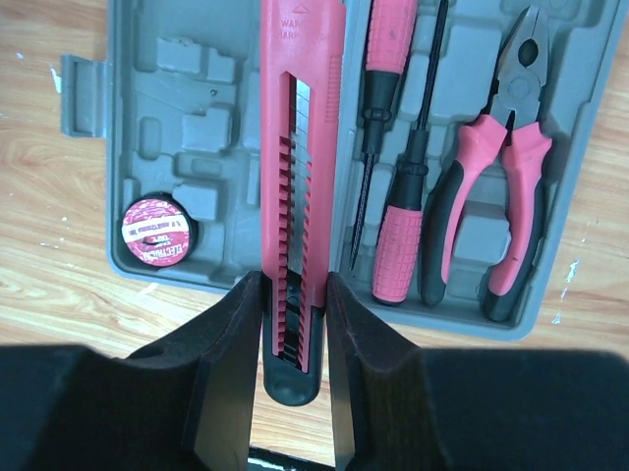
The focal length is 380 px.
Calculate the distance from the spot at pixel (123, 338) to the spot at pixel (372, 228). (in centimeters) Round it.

Best guess: 19 centimeters.

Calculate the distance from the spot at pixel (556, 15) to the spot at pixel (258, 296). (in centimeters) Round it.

Best guess: 20 centimeters.

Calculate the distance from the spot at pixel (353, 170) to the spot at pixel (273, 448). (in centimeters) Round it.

Best guess: 21 centimeters.

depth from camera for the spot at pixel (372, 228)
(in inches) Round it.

The depth is 8 inches.

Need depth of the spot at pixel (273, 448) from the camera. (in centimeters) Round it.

That's 28 centimeters.

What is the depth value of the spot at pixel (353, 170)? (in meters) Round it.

Approximately 0.20 meters.

